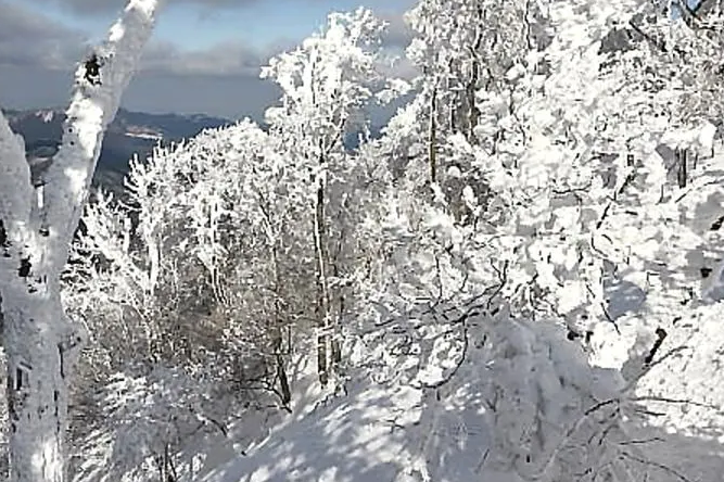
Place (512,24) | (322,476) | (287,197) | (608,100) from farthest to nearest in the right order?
(287,197) > (512,24) > (322,476) > (608,100)

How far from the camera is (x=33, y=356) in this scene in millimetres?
4358

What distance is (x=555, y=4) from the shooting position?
693 centimetres

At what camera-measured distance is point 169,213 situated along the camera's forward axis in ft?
75.6

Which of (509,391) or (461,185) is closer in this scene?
(509,391)

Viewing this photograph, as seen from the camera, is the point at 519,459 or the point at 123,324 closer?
the point at 519,459

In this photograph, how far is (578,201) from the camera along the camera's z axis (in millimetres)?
6310

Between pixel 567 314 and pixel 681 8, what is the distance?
14709 mm

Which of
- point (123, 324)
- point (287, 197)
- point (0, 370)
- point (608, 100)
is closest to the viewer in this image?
point (608, 100)

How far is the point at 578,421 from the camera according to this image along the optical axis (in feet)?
13.0

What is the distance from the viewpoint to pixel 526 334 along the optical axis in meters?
4.23

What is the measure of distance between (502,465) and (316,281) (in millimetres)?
16778

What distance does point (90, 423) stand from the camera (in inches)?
885

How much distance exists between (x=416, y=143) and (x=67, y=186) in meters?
19.6

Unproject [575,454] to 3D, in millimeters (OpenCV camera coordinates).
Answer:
(1189, 1187, 4133)

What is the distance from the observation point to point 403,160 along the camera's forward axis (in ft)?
88.0

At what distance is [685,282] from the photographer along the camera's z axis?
538 centimetres

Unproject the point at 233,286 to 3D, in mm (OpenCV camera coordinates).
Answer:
(-4305, 1495, 23815)

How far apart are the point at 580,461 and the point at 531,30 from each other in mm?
4999

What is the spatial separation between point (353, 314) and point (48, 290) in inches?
517

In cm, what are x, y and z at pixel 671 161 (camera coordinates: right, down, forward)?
(505, -132, 1192)

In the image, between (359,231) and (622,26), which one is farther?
(359,231)

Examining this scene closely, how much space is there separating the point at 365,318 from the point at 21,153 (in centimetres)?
677
